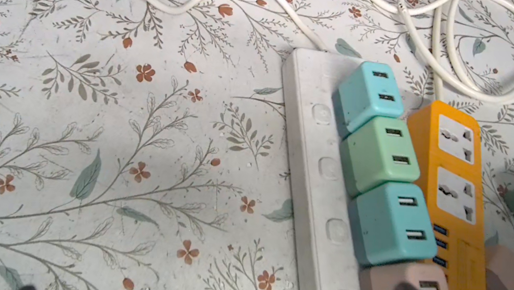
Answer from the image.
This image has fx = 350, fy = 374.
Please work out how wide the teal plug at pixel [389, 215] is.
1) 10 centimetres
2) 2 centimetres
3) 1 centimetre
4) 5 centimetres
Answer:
4
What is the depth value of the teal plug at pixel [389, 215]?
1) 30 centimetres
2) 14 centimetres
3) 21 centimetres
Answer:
3
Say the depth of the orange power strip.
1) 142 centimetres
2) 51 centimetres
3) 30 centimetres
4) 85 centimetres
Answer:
3
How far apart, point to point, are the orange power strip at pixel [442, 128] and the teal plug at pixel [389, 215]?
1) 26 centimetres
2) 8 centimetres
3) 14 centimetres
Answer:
3
